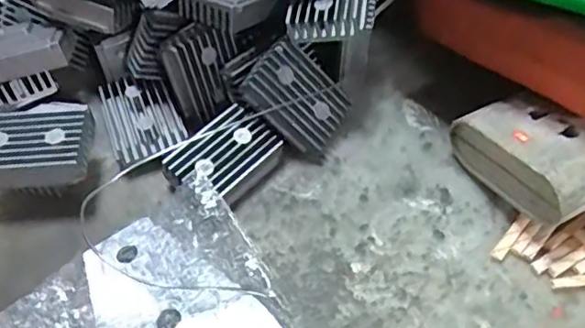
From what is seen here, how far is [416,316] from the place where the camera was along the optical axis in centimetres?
21.9

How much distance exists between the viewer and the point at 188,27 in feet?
0.829

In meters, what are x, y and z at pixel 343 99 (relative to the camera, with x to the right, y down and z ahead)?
(0.023, -0.030, 0.265)

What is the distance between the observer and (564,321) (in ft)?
0.712

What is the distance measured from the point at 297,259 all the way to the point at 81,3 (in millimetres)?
150

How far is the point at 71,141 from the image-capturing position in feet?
0.784

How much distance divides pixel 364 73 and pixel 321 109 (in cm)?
5.2

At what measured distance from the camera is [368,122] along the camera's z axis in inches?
10.92

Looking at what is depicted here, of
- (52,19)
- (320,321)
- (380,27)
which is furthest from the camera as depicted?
(380,27)

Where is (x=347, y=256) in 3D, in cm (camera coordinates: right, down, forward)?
(2.2, 3.8, 23.5)

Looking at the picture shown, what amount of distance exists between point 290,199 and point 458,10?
0.380 ft

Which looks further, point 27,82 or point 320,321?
point 27,82

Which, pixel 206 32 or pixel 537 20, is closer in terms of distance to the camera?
pixel 537 20

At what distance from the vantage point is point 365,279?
22.9 centimetres

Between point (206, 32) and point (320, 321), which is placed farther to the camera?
point (206, 32)

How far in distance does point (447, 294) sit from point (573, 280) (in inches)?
1.94

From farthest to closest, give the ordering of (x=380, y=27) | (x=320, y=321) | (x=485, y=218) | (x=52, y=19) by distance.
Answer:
(x=380, y=27) → (x=52, y=19) → (x=485, y=218) → (x=320, y=321)

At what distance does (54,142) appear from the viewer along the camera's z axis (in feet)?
0.779

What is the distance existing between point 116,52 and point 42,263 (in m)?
0.103

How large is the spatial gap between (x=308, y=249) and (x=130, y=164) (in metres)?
0.089

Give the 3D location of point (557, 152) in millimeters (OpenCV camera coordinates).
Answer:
(100, -4, 217)

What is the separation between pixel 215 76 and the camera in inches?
10.46

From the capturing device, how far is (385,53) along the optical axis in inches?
11.82
